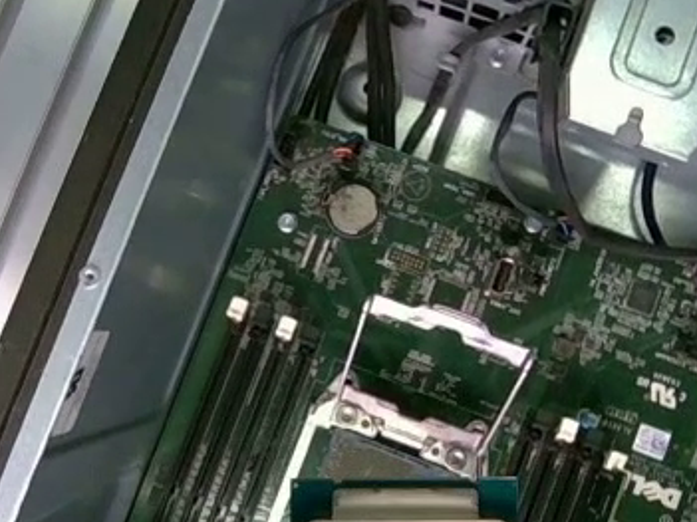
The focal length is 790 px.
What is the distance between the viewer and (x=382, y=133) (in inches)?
13.29

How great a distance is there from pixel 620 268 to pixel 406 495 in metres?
0.200

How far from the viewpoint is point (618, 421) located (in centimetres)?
31.3

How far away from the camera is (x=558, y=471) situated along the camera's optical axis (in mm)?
306

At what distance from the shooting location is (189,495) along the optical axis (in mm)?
314

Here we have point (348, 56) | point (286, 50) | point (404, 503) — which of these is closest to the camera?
point (404, 503)

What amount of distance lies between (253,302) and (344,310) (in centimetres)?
3.7

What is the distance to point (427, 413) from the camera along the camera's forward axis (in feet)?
1.024

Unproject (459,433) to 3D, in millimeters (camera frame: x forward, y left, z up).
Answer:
(304, -43, -67)

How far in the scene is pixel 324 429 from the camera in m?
0.315

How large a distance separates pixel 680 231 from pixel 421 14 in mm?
144

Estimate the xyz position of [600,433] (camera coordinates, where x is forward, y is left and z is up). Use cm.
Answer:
(30.2, -9.8, -6.7)

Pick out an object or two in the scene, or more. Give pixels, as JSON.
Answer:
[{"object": "cpu cover", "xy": [429, 318]}]

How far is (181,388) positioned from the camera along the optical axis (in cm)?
32.0

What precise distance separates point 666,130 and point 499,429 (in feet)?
0.442

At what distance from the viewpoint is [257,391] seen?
12.51 inches

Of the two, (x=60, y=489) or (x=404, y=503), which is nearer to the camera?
(x=404, y=503)

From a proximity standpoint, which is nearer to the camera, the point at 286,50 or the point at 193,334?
the point at 286,50
